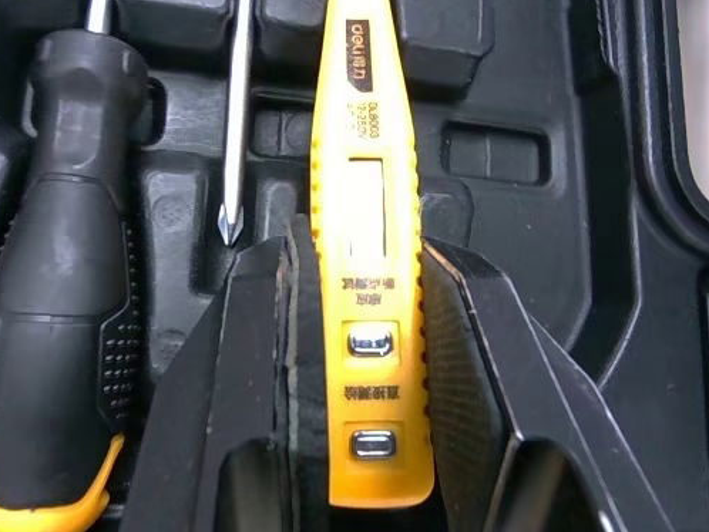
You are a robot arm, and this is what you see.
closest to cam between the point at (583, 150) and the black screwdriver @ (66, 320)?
black screwdriver @ (66, 320)
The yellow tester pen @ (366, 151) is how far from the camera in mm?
95
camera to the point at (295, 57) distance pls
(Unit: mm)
109
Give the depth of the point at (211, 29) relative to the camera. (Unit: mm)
104
